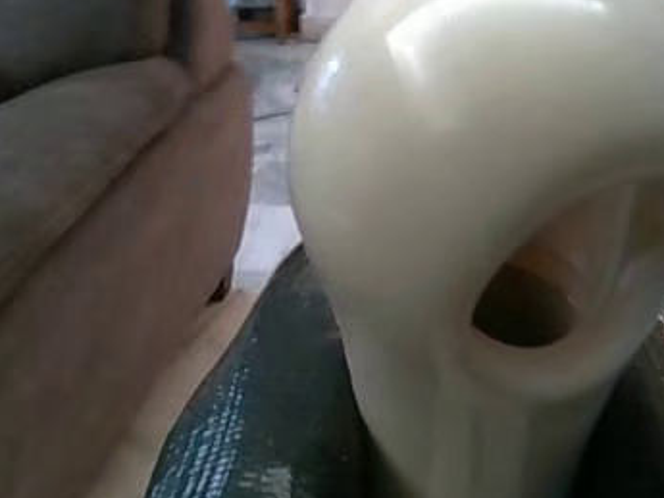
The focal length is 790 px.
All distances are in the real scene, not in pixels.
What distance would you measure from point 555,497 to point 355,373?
21 mm

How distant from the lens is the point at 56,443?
88.0cm

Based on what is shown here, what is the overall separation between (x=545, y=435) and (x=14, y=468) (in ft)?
2.911

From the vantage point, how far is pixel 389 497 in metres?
0.070

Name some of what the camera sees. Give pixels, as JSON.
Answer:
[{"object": "knob", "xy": [509, 179]}]

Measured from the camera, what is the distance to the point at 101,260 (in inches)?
35.10

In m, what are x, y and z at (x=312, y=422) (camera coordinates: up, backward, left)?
(-0.014, -0.064, 0.001)

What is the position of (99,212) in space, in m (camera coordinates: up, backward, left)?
(0.041, -0.887, 0.255)

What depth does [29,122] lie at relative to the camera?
2.898 ft

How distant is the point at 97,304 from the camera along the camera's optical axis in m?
0.899

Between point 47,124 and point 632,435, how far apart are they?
2.933 ft

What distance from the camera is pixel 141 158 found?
97.0cm

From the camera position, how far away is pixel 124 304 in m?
0.953

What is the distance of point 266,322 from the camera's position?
70mm
